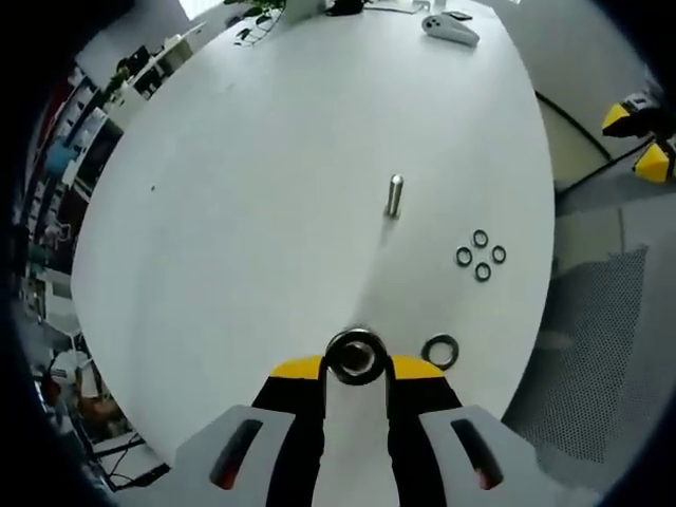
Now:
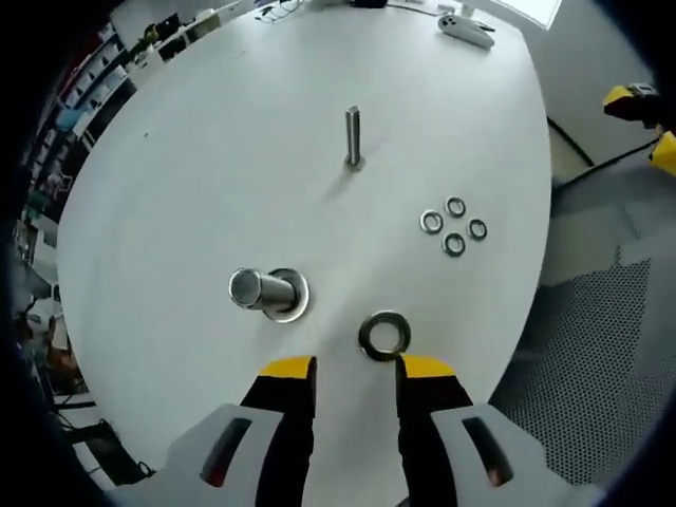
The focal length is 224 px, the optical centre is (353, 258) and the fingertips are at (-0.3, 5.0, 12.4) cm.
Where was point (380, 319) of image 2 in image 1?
[436, 340]
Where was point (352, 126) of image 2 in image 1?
[395, 192]
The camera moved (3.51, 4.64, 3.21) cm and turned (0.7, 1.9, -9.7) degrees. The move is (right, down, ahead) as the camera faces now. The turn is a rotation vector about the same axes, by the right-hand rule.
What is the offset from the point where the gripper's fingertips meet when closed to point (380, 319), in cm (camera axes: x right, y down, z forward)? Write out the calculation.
Match in image 1: (436, 340)
Lens distortion: too large to triangulate
Estimated depth ≈ 15.0 cm
Right of the camera = (x - centre x) · depth / focal length = (380 - 353) · 15.0 / 224 = 1.8 cm
Down from the camera = (y - centre y) · depth / focal length = (319 - 258) · 15.0 / 224 = 4.1 cm
From the fingertips = (right, down, depth) - fingertips = (1.8, 4.1, 15.0) - (-0.3, 5.0, 12.4) = (2.1, -0.9, 2.6) cm
Between the fingers? no
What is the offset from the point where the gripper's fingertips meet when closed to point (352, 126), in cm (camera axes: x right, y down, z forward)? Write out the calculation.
Match in image 1: (395, 192)
Lens distortion: too large to triangulate
Estimated depth ≈ 13.2 cm
Right of the camera ≈ -0.1 cm
Down from the camera ≈ -8.9 cm
From the fingertips = (right, down, depth) - fingertips = (-0.1, -8.9, 13.2) - (-0.3, 5.0, 12.4) = (0.2, -13.9, 0.8) cm
Between the fingers? no
